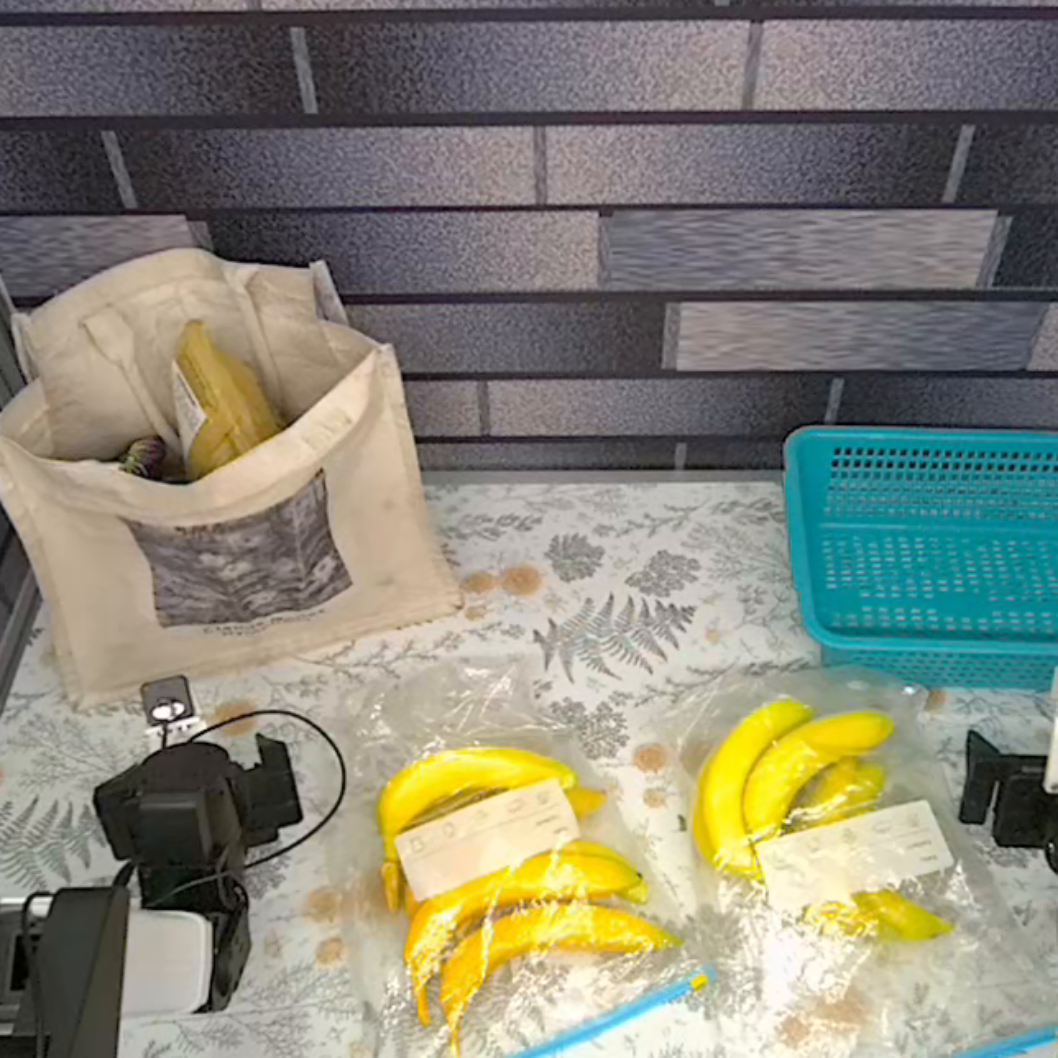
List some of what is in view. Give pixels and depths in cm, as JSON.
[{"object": "yellow item in tote", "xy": [239, 408], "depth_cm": 95.7}, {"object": "teal plastic basket", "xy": [932, 561], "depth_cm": 117.0}, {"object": "beige canvas tote bag", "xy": [219, 470], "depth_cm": 84.6}]
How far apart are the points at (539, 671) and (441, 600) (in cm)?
11.7
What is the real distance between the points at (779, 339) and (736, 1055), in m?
0.650
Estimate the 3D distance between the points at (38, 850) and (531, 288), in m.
0.647
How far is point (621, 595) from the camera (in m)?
1.143
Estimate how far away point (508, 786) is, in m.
0.914
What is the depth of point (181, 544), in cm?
89.9
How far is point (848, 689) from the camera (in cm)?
101.3
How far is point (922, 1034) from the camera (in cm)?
88.0
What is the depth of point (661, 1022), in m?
0.882
